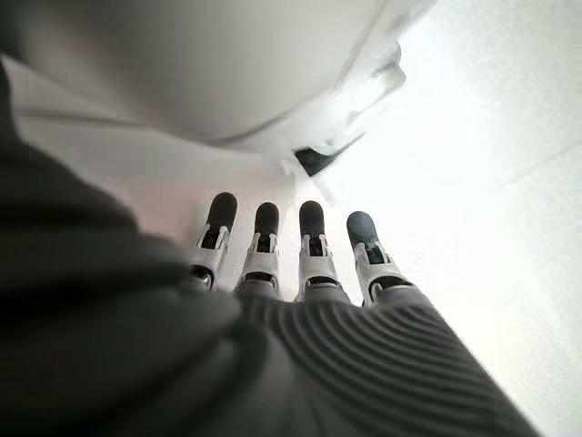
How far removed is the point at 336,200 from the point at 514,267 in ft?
1.23

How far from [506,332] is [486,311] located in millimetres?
63

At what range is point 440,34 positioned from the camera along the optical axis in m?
0.49

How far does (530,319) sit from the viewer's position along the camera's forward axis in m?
0.56

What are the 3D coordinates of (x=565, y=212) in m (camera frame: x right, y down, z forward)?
(0.558, -0.014, 0.500)

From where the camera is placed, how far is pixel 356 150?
1.865 feet

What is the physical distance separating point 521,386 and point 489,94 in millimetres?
628

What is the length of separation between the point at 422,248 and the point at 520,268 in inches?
7.27

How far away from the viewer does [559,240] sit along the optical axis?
20.17 inches

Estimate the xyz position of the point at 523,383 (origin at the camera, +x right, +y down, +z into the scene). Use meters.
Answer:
(0.567, 0.363, 0.588)

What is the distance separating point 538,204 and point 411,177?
9.14 inches

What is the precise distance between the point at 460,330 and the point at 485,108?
1.517 feet

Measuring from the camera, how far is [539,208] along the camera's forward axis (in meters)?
0.51

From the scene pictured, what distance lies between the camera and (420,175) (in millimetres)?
550

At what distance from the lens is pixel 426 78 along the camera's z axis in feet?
1.67

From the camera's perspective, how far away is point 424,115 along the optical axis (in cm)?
52.5

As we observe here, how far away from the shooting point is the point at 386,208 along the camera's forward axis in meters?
0.58

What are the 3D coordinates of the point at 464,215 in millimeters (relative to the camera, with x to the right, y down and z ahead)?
(395, -9, 547)
